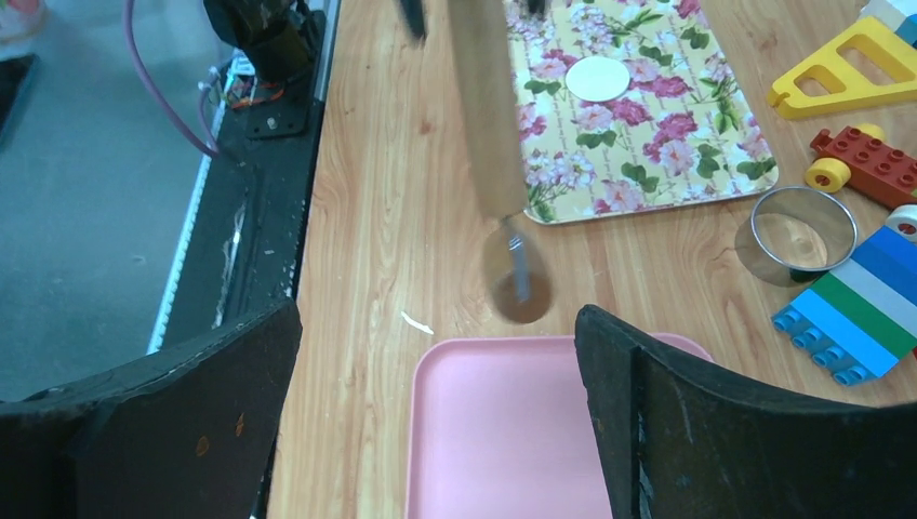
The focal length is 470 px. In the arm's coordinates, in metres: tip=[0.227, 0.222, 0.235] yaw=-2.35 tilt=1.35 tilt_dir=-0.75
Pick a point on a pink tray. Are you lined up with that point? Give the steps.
Pink tray: pixel (504, 454)
Going straight down, the gripper lands at: (480, 415)
Offset right in the image: about 0.017 m
Offset up in the image: about -0.027 m
Image right, in the arm's axes = (cos(yaw), sin(yaw)) = (cos(-2.35), sin(-2.35)) = (-0.703, -0.711)
Image up, in the arm's axes = (-sin(yaw), cos(yaw)) = (0.711, -0.703)
Move = offset right * image right + offset up * image up = 0.017 * (-0.703, -0.711) + (-0.027) * (0.711, -0.703) = (-0.031, 0.007) m
Goal = tip + move = (0.227, 0.222) + (-0.031, 0.007) = (0.196, 0.229) m
Distance to move = sqrt((-0.031)^2 + 0.007^2) = 0.032 m
Lined up (within 0.02 m)? 0.032 >= 0.02, so no
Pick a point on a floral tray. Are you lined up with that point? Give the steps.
Floral tray: pixel (660, 148)
Going straight down, the gripper lands at: (480, 415)
Offset right in the image: about 0.170 m
Offset up in the image: about 0.227 m
Image right, in the arm's axes = (cos(yaw), sin(yaw)) = (cos(-2.35), sin(-2.35)) = (-0.703, -0.711)
Image up, in the arm's axes = (-sin(yaw), cos(yaw)) = (0.711, -0.703)
Move = offset right * image right + offset up * image up = 0.170 * (-0.703, -0.711) + 0.227 * (0.711, -0.703) = (0.042, -0.280) m
Goal = tip + move = (0.227, 0.222) + (0.042, -0.280) = (0.269, -0.058) m
Distance to move = sqrt(0.042^2 + (-0.280)^2) = 0.283 m
Lined up (within 0.02 m)? 0.283 >= 0.02, so no
